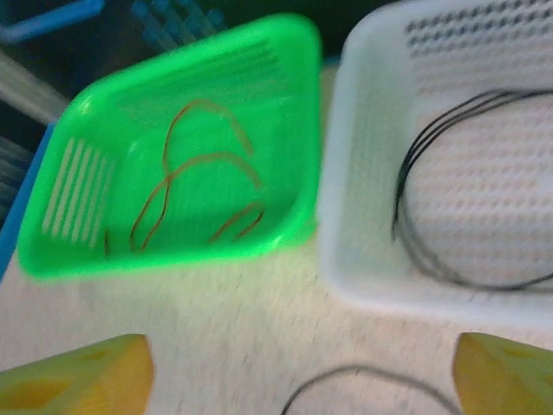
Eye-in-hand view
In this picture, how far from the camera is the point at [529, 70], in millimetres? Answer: 346 millimetres from the camera.
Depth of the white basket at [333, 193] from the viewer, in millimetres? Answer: Estimated at 296 millimetres.
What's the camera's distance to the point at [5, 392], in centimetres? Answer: It's roughly 7.0 centimetres from the lens.
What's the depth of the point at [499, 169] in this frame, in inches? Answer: About 13.4 inches.
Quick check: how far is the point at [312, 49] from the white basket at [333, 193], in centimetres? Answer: Roughly 16.3 centimetres.
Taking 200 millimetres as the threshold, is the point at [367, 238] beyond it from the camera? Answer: yes
